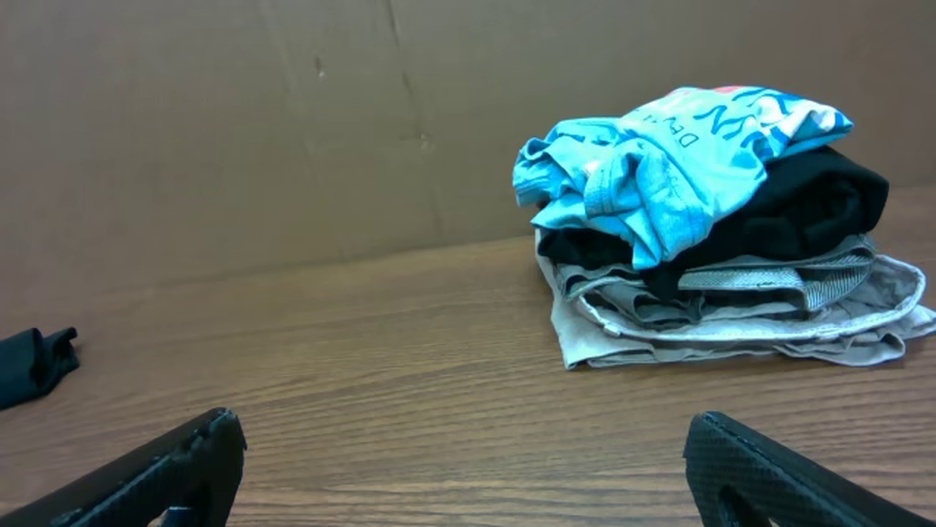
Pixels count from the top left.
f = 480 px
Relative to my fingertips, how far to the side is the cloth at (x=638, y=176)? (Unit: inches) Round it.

Around 5 inches to the right.

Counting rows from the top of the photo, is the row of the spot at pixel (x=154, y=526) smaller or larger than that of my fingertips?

The row number is larger for the spot at pixel (x=154, y=526).

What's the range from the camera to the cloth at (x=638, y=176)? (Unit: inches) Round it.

13 inches, roughly.

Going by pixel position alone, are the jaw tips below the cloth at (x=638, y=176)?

Yes.

